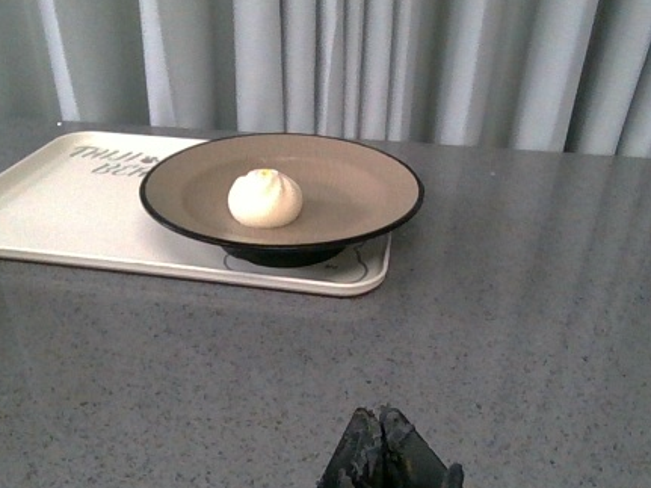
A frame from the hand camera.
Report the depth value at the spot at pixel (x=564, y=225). Approximately 21.5 in.
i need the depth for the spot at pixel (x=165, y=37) Approximately 26.7 in.
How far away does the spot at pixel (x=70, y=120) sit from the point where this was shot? Approximately 30.2 in.
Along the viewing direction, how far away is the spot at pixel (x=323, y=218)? Approximately 19.2 in.
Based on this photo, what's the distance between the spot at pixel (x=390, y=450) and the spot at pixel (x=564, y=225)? Approximately 20.1 in.
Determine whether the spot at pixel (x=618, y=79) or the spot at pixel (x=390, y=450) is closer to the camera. The spot at pixel (x=390, y=450).
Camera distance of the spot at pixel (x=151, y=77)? Approximately 28.1 in.
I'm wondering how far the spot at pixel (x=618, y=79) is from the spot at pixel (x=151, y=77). Approximately 20.9 in.
